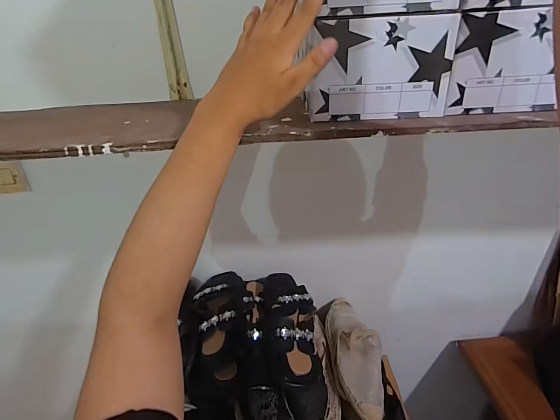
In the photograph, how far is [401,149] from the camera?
2.230 feet

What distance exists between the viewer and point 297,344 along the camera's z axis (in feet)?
2.088

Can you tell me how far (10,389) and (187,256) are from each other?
126.8cm

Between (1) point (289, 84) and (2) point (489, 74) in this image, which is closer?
(1) point (289, 84)

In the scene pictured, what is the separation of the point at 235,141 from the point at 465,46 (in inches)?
9.96

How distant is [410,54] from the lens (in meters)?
0.324

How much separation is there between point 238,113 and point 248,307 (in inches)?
20.91

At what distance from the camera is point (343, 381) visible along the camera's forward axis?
0.646m

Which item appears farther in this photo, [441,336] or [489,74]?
[441,336]

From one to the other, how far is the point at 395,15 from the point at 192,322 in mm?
633

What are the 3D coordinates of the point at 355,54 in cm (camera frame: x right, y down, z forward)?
(7.7, -16.0, 32.5)

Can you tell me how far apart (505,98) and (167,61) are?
0.521m

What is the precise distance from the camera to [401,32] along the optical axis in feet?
1.036

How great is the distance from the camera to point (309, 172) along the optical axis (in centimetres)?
69.6

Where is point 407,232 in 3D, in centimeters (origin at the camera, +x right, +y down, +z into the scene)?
(30.7, 5.4, 78.0)

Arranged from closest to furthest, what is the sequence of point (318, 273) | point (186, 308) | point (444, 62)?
point (444, 62) < point (186, 308) < point (318, 273)

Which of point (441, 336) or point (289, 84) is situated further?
point (441, 336)

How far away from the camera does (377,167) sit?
0.704 metres

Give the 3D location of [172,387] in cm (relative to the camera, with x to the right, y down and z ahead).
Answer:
(-9.3, 15.3, 28.3)

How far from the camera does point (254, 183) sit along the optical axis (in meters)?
0.701

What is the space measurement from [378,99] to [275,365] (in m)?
0.535

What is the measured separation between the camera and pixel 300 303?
0.711m

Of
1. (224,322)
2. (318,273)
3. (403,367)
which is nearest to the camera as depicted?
(224,322)
